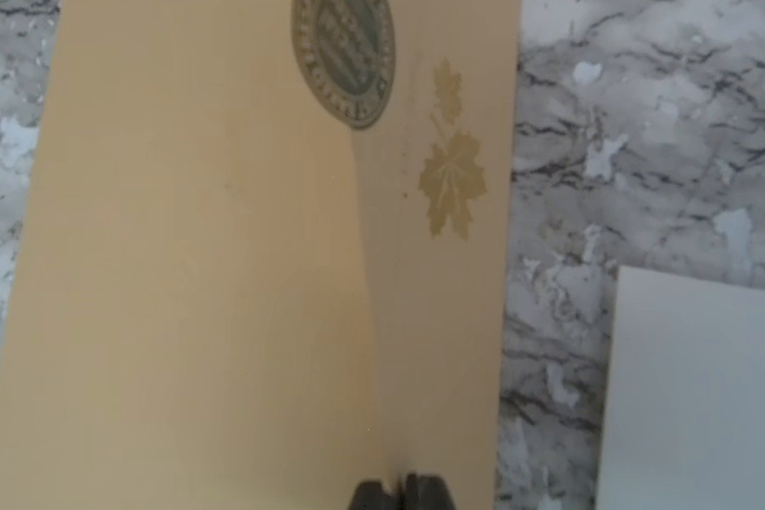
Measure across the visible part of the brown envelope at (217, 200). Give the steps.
True size ≈ 10.4 cm
Opposite edges: (31, 190), (506, 217)
Size in the image = √((506 - 31)² + (217 - 190)²) = 476 px
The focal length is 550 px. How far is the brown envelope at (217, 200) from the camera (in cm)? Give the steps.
Depth = focal length · true size / size in the image = 550 · 10.4 / 476 = 12.0 cm
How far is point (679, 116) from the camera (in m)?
0.128
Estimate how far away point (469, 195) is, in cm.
12.3
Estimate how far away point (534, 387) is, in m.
0.120
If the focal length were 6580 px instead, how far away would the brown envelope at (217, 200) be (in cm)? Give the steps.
Depth = focal length · true size / size in the image = 6580 · 10.4 / 476 = 143.8 cm
